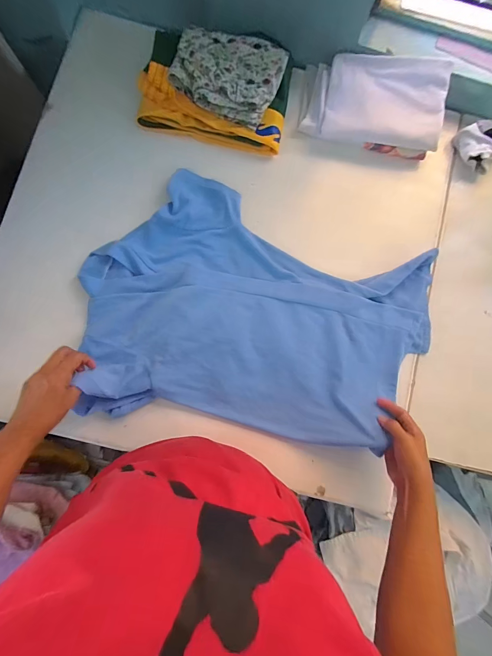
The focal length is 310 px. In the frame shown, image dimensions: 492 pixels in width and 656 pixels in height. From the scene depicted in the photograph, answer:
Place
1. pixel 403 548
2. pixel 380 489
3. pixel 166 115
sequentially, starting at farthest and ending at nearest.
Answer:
pixel 166 115 > pixel 380 489 > pixel 403 548

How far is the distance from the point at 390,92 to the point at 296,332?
493mm

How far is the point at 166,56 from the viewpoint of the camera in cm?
54.4

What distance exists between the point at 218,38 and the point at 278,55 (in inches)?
4.52

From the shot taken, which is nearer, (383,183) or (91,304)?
(91,304)

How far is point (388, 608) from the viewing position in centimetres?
35.5

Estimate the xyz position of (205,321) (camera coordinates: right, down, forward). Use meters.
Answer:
(-0.067, -0.011, 0.507)

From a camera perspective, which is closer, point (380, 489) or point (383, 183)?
point (380, 489)

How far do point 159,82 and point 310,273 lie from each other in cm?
43.1

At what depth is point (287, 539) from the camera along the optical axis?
0.256 m

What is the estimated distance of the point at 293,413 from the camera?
52.6cm

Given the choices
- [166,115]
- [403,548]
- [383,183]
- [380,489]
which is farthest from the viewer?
[383,183]

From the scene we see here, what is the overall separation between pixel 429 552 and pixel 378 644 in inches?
4.41

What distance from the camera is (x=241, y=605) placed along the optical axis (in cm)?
20.5

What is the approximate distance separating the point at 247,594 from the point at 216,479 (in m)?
0.141

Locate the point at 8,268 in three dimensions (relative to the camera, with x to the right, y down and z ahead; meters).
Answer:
(-0.428, -0.107, 0.556)

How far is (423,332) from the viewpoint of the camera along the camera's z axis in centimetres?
55.9

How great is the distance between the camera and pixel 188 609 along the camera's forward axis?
19.5 cm

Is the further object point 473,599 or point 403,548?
point 473,599

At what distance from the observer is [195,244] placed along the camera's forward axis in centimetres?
55.4

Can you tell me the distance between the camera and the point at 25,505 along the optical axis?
617 mm

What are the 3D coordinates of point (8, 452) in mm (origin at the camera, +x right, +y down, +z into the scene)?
(-271, 142, 353)

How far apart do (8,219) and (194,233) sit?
0.336 m
